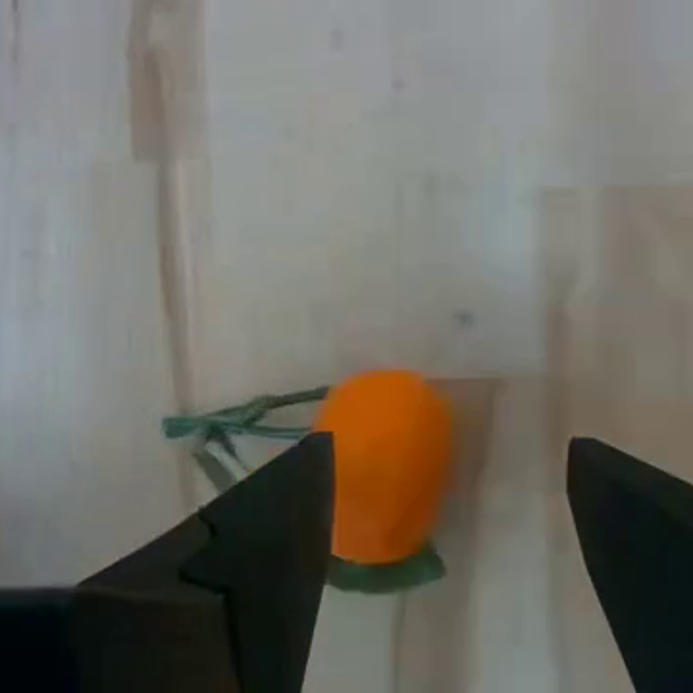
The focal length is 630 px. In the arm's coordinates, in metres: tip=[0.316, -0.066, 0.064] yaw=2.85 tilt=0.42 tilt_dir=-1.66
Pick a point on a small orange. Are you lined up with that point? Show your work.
Small orange: at (384, 414)
Going straight down, the gripper lands at: (454, 444)
Offset right in the image ≈ -0.016 m
Offset up in the image ≈ 0.007 m
Image right, in the arm's axes = (cos(yaw), sin(yaw)) = (cos(2.85), sin(2.85)) = (-0.958, 0.287)
Image up, in the arm's axes = (-sin(yaw), cos(yaw)) = (-0.287, -0.958)
Move = offset right × image right + offset up × image up = -0.016 × (-0.958, 0.287) + 0.007 × (-0.287, -0.958) = (0.013, -0.011) m
Goal = tip + move = (0.316, -0.066) + (0.013, -0.011) = (0.329, -0.077) m
Length of the move = √(0.013² + (-0.011)²) = 0.017 m
Lined up (within 0.02 m)? 0.017 < 0.02, so yes
